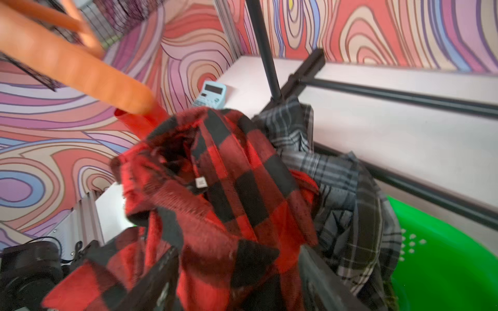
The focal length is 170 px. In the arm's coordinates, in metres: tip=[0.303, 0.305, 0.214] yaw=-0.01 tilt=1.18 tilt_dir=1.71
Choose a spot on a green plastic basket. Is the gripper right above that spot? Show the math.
Green plastic basket: at (445, 275)
Spot straight below the gripper: (293, 290)
Gap right in the image ≈ 0.142 m
Gap up in the image ≈ 0.003 m
Image right, in the arm's axes = (cos(yaw), sin(yaw)) = (cos(-0.01), sin(-0.01)) = (1.000, -0.010)
Image up, in the arm's axes = (-sin(yaw), cos(yaw)) = (0.010, 1.000)
Move = gap right · image right + gap up · image up = 0.142 · (1.000, -0.010) + 0.003 · (0.010, 1.000) = (0.142, 0.002) m
Goal = tip + move = (0.303, 0.305) + (0.142, 0.002) = (0.445, 0.307) m
Distance to move = √(0.142² + 0.002²) = 0.142 m
Lined up (within 0.02 m)? 0.142 ≥ 0.02, so no
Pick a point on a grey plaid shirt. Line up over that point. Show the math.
Grey plaid shirt: at (357, 225)
Spot straight below the gripper: (293, 290)
Gap right in the image ≈ 0.073 m
Gap up in the image ≈ 0.031 m
Image right, in the arm's axes = (cos(yaw), sin(yaw)) = (cos(-0.01), sin(-0.01)) = (1.000, -0.010)
Image up, in the arm's axes = (-sin(yaw), cos(yaw)) = (0.010, 1.000)
Move = gap right · image right + gap up · image up = 0.073 · (1.000, -0.010) + 0.031 · (0.010, 1.000) = (0.073, 0.030) m
Goal = tip + move = (0.303, 0.305) + (0.073, 0.030) = (0.376, 0.335) m
Distance to move = √(0.073² + 0.030²) = 0.079 m
Lined up before the move (within 0.02 m)? 0.079 ≥ 0.02, so no
